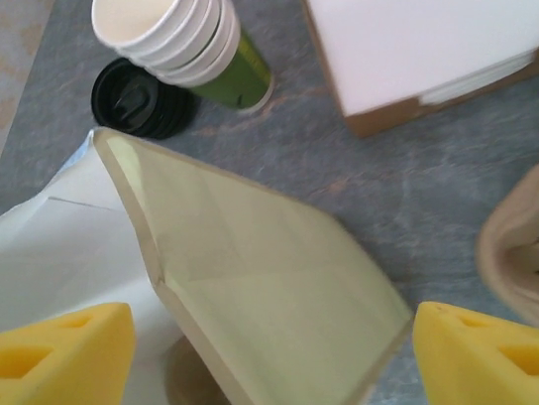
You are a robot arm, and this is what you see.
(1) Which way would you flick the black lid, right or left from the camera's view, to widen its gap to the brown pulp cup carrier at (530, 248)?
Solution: left
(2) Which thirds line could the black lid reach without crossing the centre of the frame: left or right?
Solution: left
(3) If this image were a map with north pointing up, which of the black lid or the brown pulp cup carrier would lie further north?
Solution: the black lid
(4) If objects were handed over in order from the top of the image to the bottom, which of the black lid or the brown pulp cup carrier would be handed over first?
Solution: the black lid
